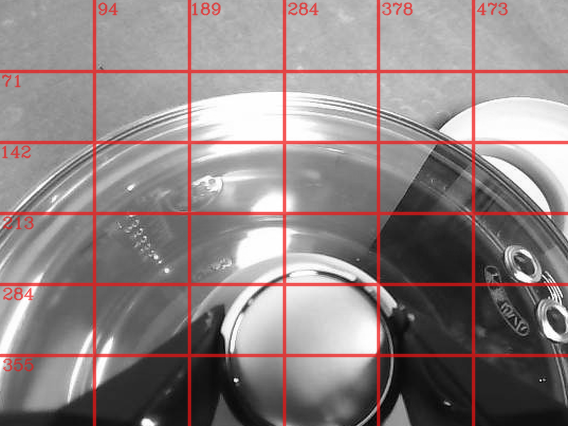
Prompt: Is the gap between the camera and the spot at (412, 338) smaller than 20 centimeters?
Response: Yes

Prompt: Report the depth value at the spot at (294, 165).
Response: 21.2 centimeters

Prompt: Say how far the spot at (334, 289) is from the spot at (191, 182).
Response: 10.7 centimeters

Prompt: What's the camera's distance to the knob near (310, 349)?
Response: 11.1 centimeters

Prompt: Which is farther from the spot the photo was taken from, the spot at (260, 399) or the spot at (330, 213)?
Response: The spot at (330, 213)

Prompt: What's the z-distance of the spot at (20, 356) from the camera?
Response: 18.5 centimeters

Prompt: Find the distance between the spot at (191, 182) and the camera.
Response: 20.6 centimeters

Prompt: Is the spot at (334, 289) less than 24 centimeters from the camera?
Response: Yes

